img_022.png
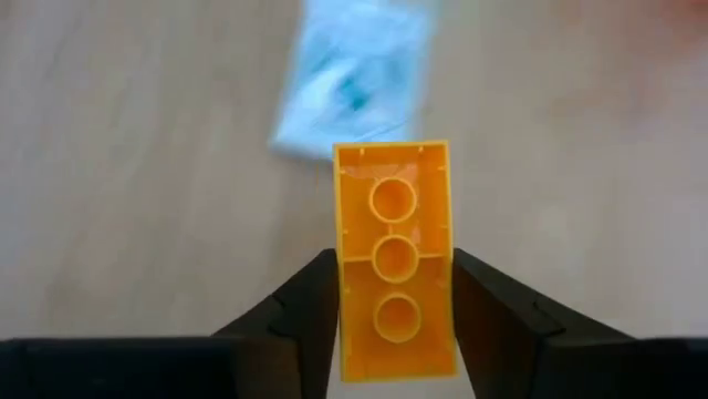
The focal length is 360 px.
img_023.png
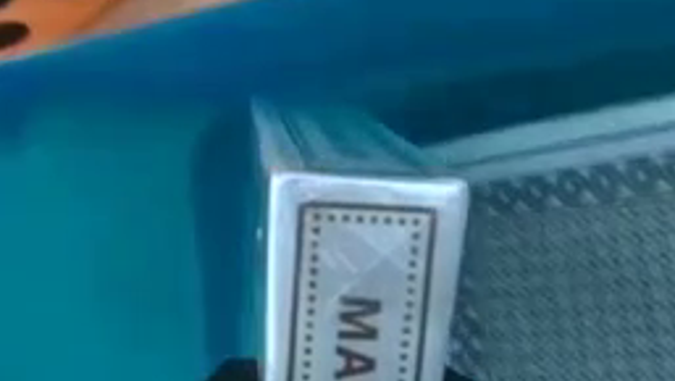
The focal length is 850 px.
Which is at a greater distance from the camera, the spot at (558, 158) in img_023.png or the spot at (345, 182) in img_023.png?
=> the spot at (558, 158) in img_023.png
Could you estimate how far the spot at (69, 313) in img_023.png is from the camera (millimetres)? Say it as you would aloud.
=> one hundred eighty-eight millimetres
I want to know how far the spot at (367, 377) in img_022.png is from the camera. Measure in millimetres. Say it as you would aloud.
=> ninety-six millimetres
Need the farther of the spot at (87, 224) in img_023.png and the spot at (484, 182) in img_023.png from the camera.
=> the spot at (87, 224) in img_023.png
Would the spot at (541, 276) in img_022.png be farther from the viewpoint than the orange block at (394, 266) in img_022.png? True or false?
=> true
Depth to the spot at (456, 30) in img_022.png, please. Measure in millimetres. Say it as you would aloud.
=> two hundred ten millimetres
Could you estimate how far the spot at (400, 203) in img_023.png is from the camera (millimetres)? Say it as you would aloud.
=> eighty millimetres
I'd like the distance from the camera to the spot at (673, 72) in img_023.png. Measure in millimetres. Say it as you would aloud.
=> one hundred forty-nine millimetres
